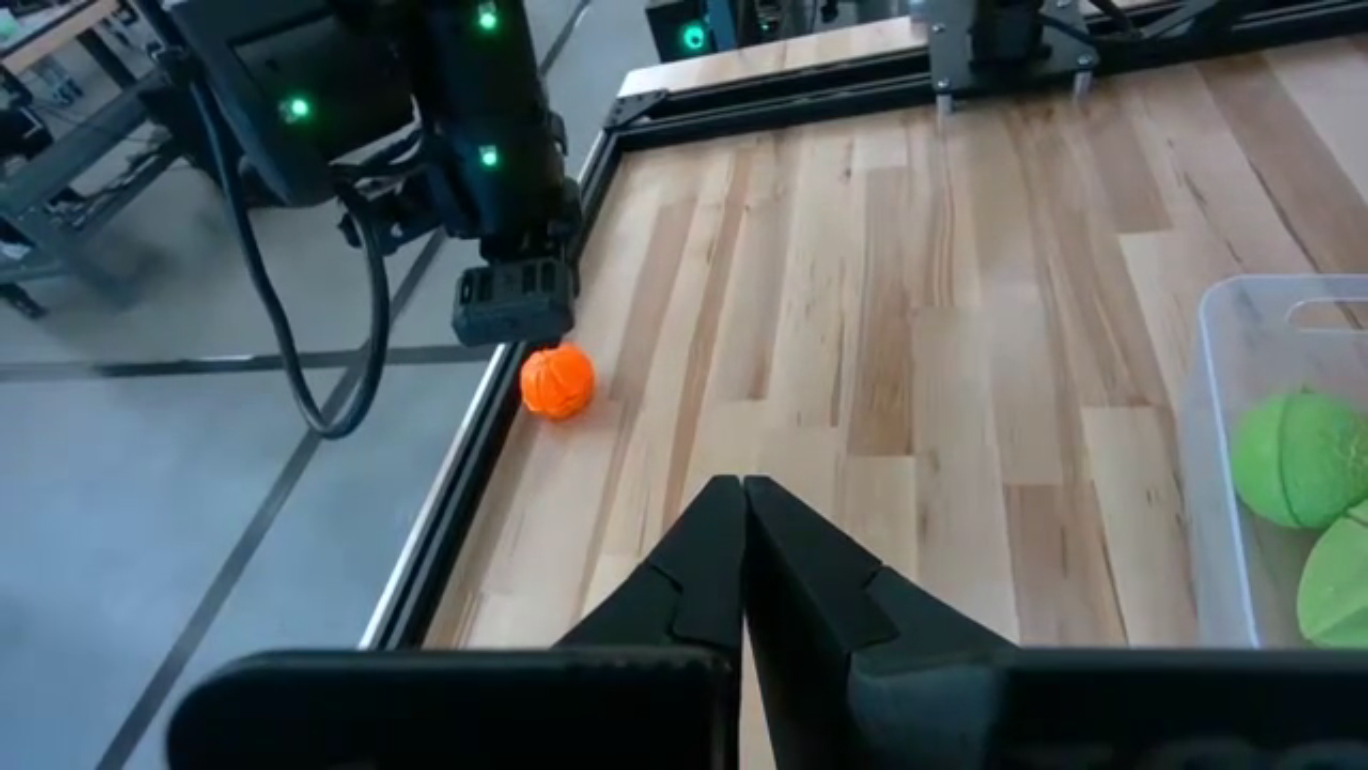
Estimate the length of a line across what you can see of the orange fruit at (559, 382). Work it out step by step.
Real size ≈ 5.1 cm
Edges: (520, 382), (595, 382)
Size in the image = 595 - 520 = 75 px
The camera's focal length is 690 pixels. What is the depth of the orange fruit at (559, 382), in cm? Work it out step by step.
Distance from the camera = focal length * real size / size in the image = 690 * 5.1 / 75 = 46.9 cm
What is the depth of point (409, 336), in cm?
204.2
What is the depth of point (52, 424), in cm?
228.7
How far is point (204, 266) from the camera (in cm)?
276.2
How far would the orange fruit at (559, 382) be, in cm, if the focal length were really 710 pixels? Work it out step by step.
Distance from the camera = focal length * real size / size in the image = 710 * 5.1 / 75 = 48.3 cm
